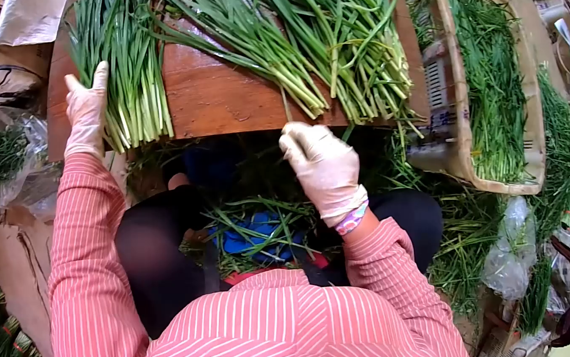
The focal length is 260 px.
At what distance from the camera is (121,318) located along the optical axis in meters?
0.195

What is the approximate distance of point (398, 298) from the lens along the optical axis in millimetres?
288

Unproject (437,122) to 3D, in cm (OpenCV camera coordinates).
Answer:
(39.4, -14.6, 56.8)

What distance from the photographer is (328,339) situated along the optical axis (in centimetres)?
18.7

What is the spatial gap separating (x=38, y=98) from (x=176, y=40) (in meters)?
0.912

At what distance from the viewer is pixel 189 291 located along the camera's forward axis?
36.8 centimetres

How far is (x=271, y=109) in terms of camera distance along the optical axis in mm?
405

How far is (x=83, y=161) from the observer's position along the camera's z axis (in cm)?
25.7

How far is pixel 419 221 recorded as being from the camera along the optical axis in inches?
14.94

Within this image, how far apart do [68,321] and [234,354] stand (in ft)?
0.530

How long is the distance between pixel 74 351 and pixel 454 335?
382 millimetres

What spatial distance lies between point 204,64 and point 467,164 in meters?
0.547

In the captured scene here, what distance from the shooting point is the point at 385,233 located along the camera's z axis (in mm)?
310

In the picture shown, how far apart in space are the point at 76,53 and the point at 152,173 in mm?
460

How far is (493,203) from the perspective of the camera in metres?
0.817

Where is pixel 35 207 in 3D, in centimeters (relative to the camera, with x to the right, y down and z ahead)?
(-95.1, 9.7, 64.2)

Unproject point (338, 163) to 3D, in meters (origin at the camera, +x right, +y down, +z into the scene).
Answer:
(0.063, -0.017, 0.302)

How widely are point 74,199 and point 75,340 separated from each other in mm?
172
